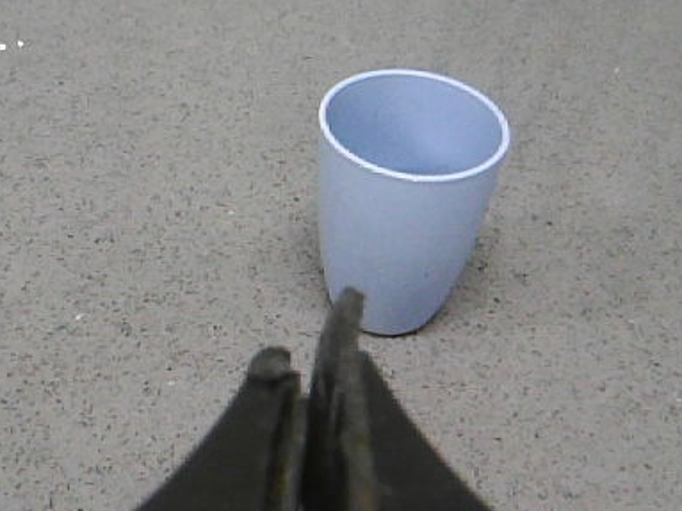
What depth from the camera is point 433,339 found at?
1.355ft

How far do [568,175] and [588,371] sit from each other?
14.9 centimetres

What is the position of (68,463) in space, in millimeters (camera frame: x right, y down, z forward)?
(-107, 82, 348)

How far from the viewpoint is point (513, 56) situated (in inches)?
24.20

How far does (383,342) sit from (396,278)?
4.6 cm

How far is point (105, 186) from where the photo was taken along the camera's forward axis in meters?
0.473

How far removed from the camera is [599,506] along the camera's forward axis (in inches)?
14.02

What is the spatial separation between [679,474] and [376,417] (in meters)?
0.314

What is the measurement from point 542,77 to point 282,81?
0.179 m

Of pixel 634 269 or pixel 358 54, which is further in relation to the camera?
pixel 358 54

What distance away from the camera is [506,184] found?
506 mm

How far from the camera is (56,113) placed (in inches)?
20.40

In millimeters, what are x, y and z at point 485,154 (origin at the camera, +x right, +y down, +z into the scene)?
(62, -44, 377)

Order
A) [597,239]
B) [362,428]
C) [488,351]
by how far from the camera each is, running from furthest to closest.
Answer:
[597,239] > [488,351] > [362,428]

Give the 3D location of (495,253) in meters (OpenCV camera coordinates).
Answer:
(0.081, -0.001, 0.460)

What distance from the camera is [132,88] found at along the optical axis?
544 mm

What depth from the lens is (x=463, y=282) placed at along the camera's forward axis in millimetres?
443

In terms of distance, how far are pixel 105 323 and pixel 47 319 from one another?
0.027m

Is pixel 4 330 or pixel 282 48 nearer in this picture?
pixel 4 330

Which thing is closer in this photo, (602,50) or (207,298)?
(207,298)

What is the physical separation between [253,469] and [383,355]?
1.054 feet

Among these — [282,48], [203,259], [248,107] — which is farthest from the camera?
[282,48]

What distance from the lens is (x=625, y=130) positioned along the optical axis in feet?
1.826
